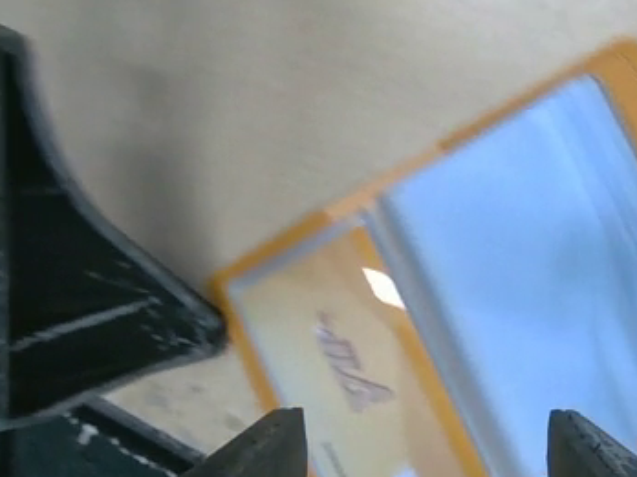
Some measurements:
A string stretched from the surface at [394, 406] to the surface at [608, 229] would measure 0.090 m.
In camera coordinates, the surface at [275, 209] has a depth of 0.256 m.
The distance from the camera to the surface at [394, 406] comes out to 0.243 m.
